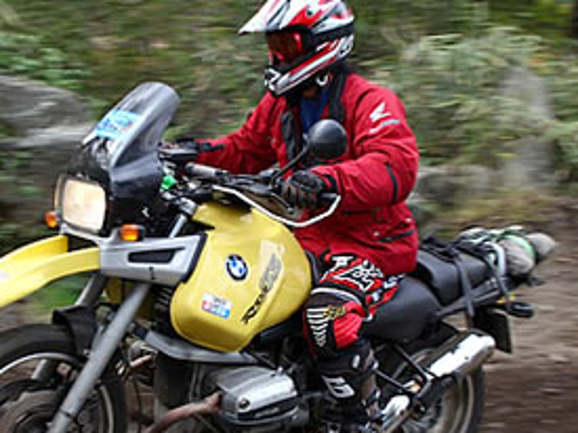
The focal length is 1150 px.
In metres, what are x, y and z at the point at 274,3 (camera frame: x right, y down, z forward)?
(-0.06, -0.80, 4.44)

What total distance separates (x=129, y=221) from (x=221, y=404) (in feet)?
2.51

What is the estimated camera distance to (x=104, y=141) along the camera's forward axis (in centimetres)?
401

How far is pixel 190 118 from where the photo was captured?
8262mm

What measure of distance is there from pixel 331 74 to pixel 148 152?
35.5 inches

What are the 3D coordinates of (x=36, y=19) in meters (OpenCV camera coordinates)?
(-1.82, -1.42, 8.29)

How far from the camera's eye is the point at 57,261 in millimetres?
3900

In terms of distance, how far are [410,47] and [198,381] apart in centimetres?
587

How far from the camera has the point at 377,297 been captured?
15.3 feet

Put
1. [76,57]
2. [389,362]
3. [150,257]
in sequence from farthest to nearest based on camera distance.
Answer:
[76,57] > [389,362] > [150,257]

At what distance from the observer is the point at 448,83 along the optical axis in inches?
368

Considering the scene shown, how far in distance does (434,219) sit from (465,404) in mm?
3409

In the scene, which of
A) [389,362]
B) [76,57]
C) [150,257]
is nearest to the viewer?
[150,257]

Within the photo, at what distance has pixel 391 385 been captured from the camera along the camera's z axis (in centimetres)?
488

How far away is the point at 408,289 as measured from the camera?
4.86 metres

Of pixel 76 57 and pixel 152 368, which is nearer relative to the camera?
pixel 152 368

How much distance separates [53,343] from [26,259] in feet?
1.01

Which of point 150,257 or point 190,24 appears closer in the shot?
point 150,257

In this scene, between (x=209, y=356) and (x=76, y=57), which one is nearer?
(x=209, y=356)

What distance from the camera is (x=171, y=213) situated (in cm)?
420

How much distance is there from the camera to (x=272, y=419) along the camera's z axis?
14.1 feet

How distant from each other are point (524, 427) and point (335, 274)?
1879 millimetres

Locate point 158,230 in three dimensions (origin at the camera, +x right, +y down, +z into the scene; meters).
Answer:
(-0.47, 0.05, 4.18)
